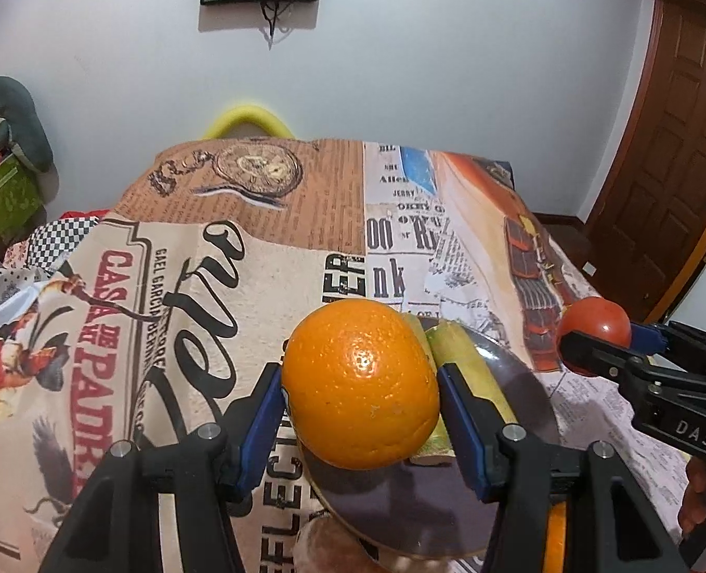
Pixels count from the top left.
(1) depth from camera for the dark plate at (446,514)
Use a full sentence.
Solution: Relative to the camera, the dark plate at (446,514) sits at a depth of 6.2 inches.
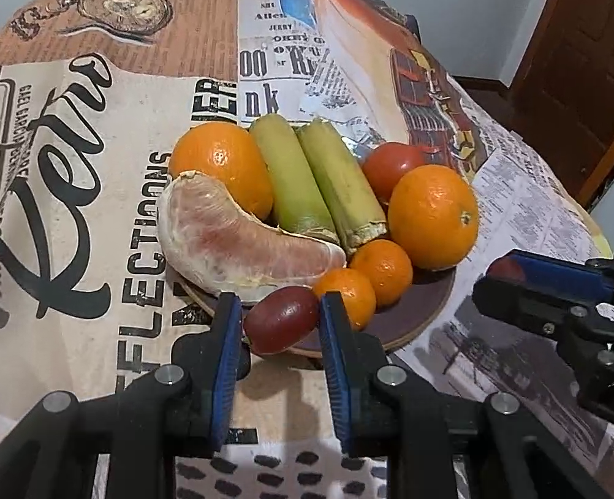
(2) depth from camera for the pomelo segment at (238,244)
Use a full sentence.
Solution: Relative to the camera, the pomelo segment at (238,244) sits at a depth of 7.2 inches.
